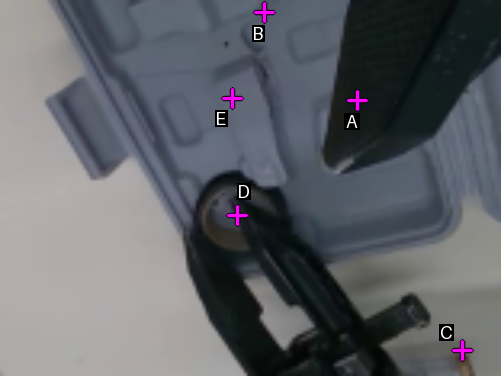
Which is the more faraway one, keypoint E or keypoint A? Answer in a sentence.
That's keypoint E.
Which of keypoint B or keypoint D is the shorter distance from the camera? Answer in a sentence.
The nearer one is keypoint B.
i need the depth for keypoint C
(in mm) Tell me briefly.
Estimated at 284 mm.
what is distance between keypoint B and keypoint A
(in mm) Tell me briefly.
Close to 117 mm.
